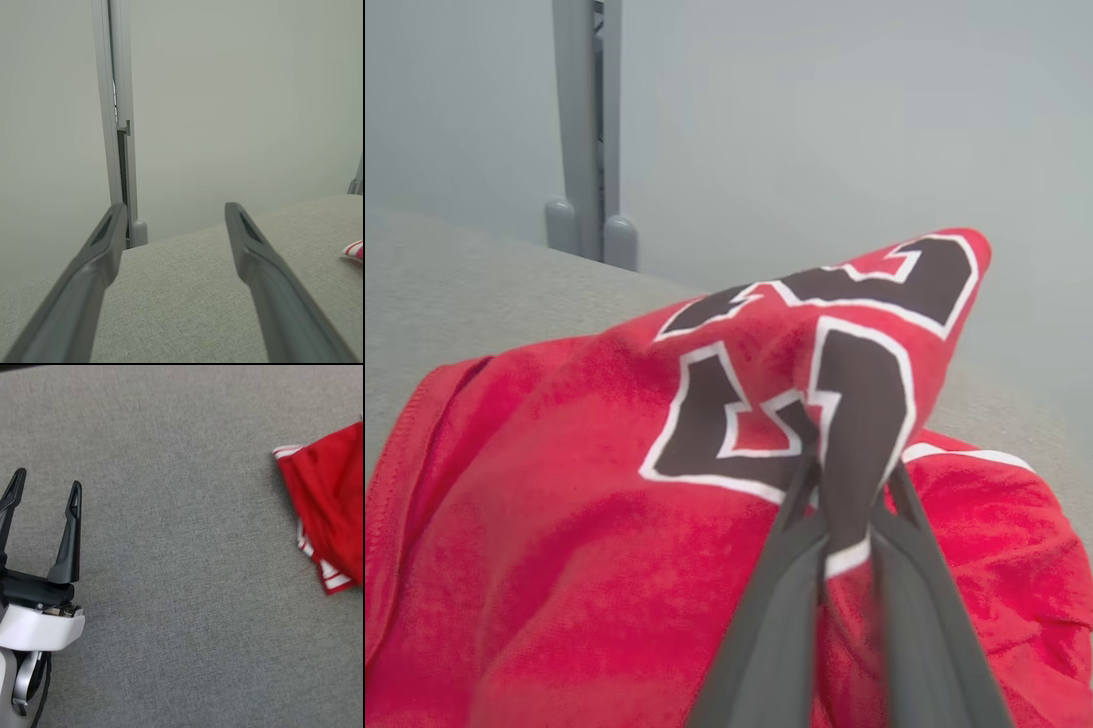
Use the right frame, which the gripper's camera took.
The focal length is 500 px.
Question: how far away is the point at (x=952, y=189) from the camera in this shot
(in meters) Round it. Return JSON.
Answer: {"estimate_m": 0.56}

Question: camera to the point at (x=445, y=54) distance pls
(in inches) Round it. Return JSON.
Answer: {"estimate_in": 25}

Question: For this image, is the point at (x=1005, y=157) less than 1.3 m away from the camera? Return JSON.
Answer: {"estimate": true}

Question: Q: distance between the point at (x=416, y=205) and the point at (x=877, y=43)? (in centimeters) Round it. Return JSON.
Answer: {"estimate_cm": 61}

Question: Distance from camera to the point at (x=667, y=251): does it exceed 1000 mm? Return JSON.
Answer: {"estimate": false}

